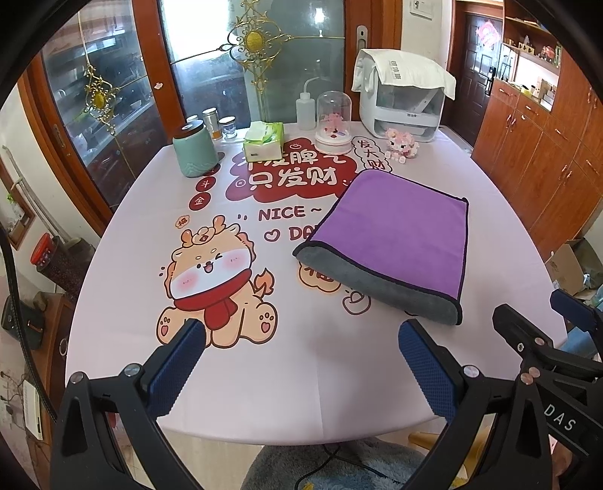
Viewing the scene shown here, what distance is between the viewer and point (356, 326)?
12.55 inches

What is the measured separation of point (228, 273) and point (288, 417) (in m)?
0.249

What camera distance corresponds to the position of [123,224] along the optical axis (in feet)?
1.585

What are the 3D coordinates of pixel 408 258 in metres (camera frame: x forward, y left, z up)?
(0.375, -0.191, -0.006)

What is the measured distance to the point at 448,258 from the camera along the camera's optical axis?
1.212 ft

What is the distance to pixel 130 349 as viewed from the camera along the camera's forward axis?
29.9cm

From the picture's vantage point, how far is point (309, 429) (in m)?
0.238

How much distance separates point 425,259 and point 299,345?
26.3cm

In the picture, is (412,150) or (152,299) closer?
(152,299)

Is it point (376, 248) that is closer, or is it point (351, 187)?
point (376, 248)

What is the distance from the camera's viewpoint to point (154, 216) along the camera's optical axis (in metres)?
0.488

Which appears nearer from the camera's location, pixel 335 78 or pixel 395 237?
pixel 395 237

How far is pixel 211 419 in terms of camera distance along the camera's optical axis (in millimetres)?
245

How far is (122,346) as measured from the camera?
0.985 feet

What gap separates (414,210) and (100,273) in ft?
2.388

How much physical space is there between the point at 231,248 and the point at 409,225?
0.346 m

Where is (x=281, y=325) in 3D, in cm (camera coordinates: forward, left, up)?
(32.7, 2.7, -10.2)

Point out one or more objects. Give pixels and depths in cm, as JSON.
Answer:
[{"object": "pink printed tablecloth", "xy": [264, 377], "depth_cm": 28.3}, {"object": "tissue pack", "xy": [264, 141], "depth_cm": 53.7}, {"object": "purple towel", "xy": [399, 233], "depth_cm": 40.8}, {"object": "pink toy", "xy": [403, 143], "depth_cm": 52.2}, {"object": "green canister", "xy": [194, 152], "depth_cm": 50.7}, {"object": "squeeze bottle", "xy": [306, 113], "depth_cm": 64.7}]
